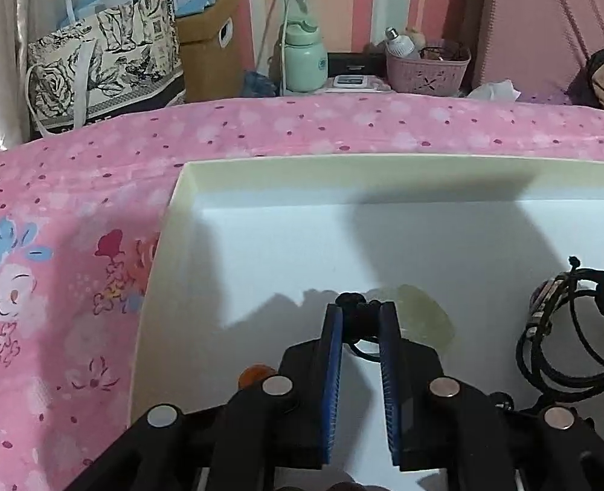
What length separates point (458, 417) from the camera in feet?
0.214

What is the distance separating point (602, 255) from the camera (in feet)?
0.534

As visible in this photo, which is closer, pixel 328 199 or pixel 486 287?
pixel 486 287

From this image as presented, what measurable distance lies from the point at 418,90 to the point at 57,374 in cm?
84.4

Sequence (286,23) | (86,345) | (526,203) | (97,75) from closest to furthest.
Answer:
(86,345), (526,203), (97,75), (286,23)

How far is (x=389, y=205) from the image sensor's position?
0.625 ft

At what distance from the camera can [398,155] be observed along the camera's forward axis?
0.559 feet

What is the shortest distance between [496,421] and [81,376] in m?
0.168

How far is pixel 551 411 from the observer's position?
60 millimetres

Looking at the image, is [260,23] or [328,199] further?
[260,23]

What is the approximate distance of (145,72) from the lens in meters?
0.440

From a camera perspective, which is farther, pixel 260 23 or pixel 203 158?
pixel 260 23

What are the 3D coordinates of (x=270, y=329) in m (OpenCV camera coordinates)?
(-0.014, 0.036, 0.157)

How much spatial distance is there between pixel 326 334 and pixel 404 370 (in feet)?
0.085

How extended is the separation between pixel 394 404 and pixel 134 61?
0.513 metres

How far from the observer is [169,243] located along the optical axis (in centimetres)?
15.3

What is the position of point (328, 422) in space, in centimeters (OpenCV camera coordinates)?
(0.5, 3.8, 7.4)

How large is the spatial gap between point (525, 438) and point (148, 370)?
0.119m

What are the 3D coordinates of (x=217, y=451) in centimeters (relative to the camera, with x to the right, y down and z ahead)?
(-1.7, 3.9, 6.2)

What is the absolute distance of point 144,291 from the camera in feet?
0.561

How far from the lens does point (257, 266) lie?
0.175 m

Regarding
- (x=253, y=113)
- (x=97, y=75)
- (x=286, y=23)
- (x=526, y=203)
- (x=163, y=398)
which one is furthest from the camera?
(x=286, y=23)

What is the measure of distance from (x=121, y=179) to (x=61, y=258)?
0.063 meters
